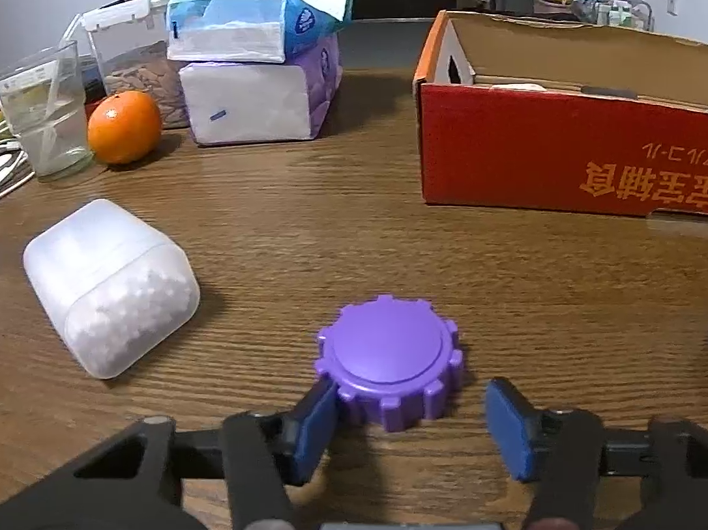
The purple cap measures 4.3 centimeters across.
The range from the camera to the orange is 31.4 centimeters.
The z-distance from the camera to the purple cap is 15.9 centimeters.
